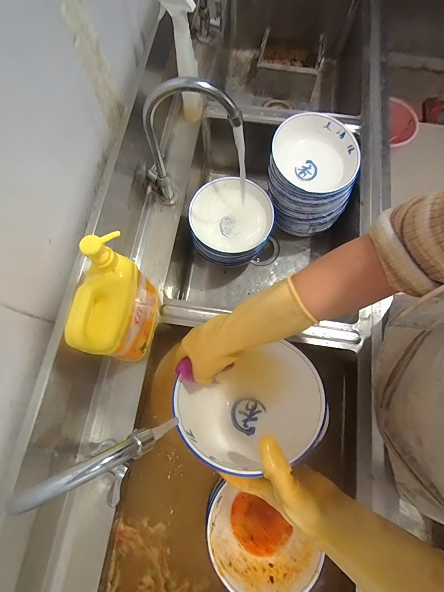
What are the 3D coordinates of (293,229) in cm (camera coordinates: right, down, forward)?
(18.9, -17.7, 75.7)

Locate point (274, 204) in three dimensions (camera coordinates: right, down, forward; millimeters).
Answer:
(133, -230, 712)

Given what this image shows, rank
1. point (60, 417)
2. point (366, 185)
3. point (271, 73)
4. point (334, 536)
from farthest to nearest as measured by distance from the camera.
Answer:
point (271, 73), point (366, 185), point (60, 417), point (334, 536)

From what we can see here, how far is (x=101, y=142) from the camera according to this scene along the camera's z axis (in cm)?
54.4

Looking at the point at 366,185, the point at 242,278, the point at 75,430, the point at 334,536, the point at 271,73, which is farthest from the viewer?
the point at 271,73

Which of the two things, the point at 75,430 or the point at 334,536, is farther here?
the point at 75,430

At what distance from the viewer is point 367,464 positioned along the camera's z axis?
19.96 inches

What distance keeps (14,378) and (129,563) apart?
41.3 cm

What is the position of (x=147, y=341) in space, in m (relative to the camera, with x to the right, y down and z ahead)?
(-0.137, 0.085, 0.524)

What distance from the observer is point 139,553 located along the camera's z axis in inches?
20.85

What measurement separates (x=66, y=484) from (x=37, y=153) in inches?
17.99

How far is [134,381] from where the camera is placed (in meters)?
0.56

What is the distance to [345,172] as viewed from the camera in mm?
679

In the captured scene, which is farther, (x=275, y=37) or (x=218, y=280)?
(x=275, y=37)

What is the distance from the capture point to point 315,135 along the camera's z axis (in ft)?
2.24

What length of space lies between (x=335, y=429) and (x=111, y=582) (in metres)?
0.50

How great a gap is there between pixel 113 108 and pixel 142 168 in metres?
0.12

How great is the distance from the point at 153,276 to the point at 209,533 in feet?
1.60

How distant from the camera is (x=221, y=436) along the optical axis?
41.9cm

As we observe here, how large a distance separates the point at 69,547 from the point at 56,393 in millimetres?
266

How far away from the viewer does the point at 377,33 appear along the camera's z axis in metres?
0.80

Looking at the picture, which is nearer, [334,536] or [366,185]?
[334,536]

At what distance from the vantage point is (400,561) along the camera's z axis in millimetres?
287
